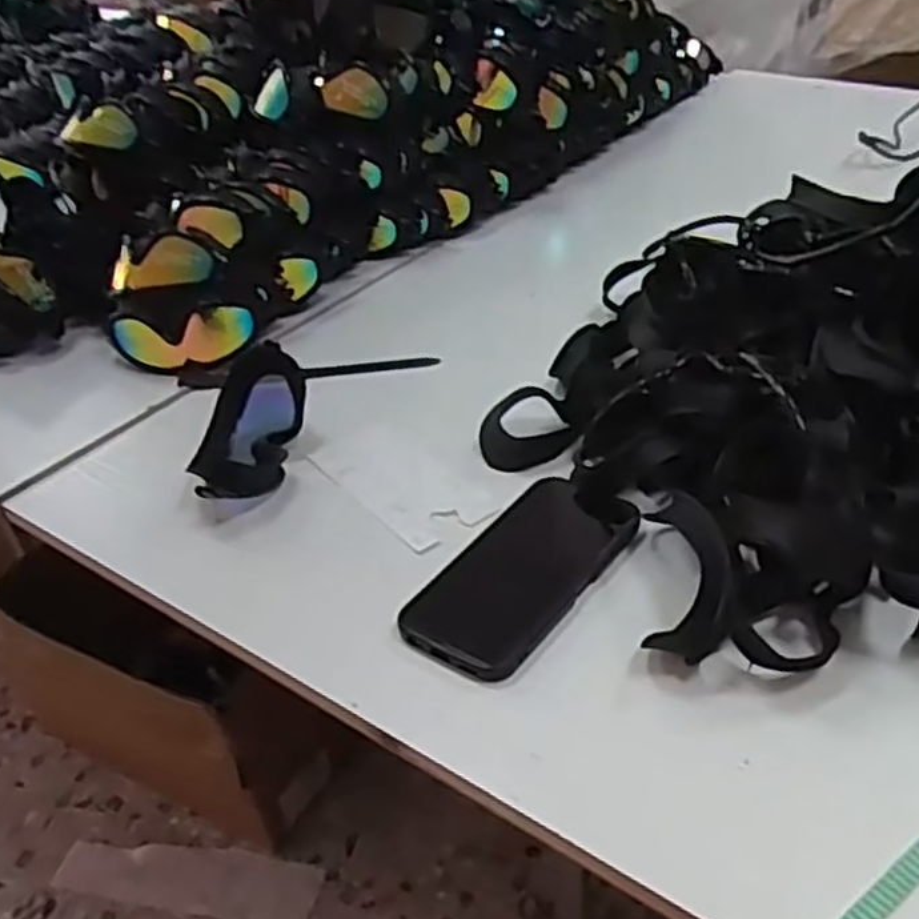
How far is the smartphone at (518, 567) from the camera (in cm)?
55.8
